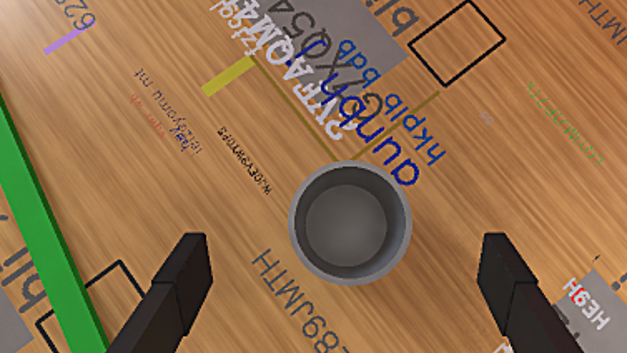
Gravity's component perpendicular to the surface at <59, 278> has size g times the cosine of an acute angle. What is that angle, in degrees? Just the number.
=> 0
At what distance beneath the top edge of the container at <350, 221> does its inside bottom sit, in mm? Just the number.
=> 58
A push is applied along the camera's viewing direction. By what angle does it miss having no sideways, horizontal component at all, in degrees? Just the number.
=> 9
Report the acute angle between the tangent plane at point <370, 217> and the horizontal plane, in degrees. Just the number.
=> 0
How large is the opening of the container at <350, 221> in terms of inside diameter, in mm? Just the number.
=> 59
